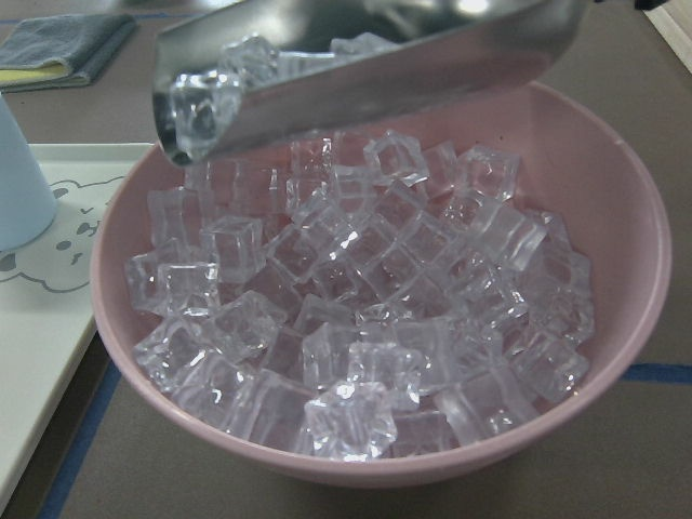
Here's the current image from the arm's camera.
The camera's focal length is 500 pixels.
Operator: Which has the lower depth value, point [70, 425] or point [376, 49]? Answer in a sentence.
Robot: Comparing point [70, 425] with point [376, 49], the nearer to the camera is point [376, 49].
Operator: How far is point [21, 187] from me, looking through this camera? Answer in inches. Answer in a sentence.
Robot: Point [21, 187] sits 12.2 in from the camera.
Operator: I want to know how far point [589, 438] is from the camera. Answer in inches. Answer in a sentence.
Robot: As far as I can tell, point [589, 438] is 8.4 in from the camera.
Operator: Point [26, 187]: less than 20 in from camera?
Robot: yes
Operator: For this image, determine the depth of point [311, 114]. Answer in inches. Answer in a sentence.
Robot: The camera depth at point [311, 114] is 6.4 in.
